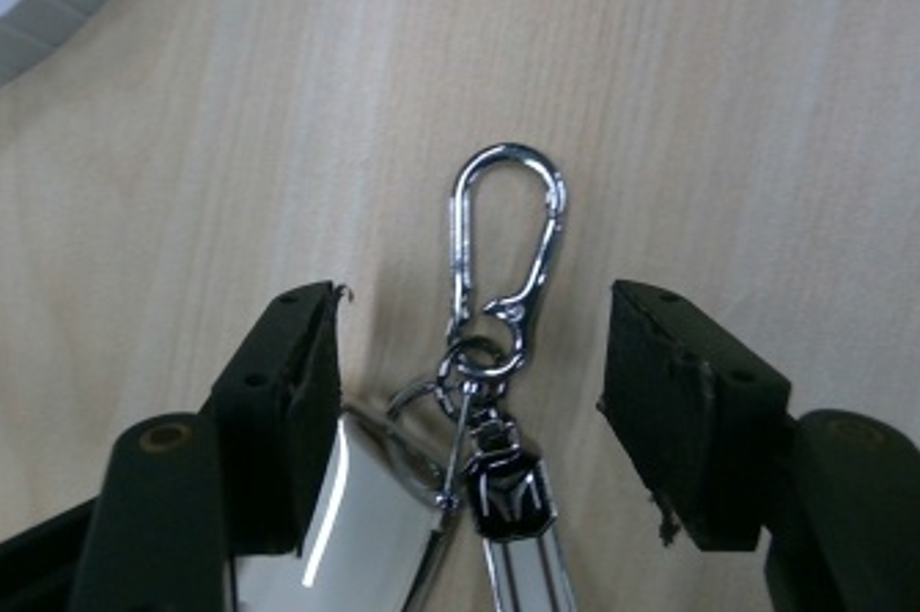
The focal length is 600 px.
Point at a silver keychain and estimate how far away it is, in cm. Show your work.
Position in the image: (503, 473)
Endpoints: (472, 158), (482, 537)
Size in the image = sqrt((482 - 472)^2 + (537 - 158)^2) = 379 px
Real size: about 7.5 cm
Distance from the camera = focal length * real size / size in the image = 600 * 7.5 / 379 = 11.9 cm
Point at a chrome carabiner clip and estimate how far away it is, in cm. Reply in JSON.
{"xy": [514, 308], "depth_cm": 11.9}
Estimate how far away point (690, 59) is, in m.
0.112
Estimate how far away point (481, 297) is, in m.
0.121
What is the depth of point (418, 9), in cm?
11.7
